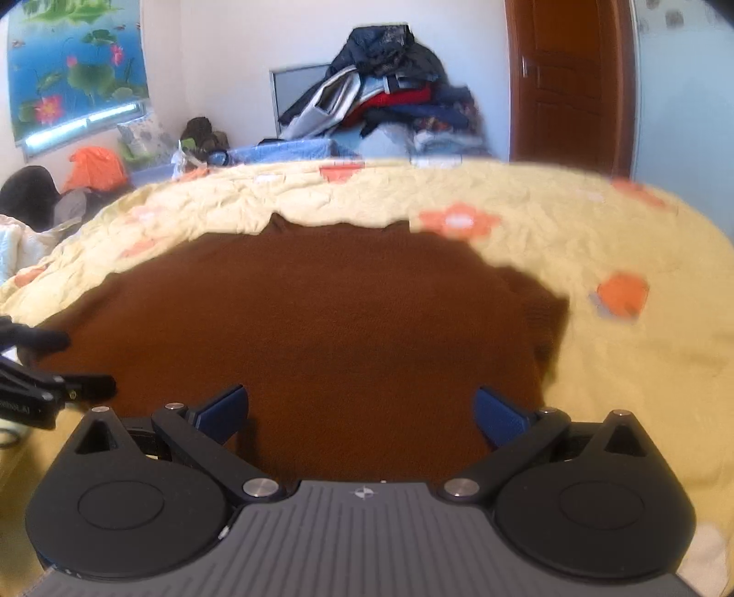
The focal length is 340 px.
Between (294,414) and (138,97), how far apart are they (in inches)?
117.60

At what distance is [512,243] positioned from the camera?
0.32 metres

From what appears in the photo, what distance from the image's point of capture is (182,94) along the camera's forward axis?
91.02 inches

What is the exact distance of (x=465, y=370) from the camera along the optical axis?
187 mm

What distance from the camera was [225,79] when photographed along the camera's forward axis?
2287mm

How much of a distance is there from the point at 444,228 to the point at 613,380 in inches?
9.72

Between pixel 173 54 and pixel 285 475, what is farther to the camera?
pixel 173 54

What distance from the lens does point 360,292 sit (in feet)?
0.85

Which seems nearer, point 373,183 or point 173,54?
point 373,183

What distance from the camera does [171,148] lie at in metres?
2.17

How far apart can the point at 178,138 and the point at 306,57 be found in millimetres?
1318

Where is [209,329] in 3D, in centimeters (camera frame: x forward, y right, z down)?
(23.5, -11.3, 1.5)

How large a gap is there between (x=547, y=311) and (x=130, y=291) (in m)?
0.38

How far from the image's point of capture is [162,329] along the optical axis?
23.8 cm

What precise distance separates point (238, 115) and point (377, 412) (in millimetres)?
3081

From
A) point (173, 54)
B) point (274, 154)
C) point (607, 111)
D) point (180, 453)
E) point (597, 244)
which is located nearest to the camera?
point (180, 453)

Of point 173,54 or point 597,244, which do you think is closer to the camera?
point 597,244

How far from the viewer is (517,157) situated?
212.5 centimetres

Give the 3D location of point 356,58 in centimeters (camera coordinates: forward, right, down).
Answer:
(161.7, -4.1, -146.7)

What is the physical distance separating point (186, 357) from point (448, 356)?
0.566 feet

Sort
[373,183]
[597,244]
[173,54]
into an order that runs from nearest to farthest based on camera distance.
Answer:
[597,244], [373,183], [173,54]

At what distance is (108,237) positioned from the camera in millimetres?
500

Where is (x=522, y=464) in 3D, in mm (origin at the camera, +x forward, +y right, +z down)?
(64, 35, 34)
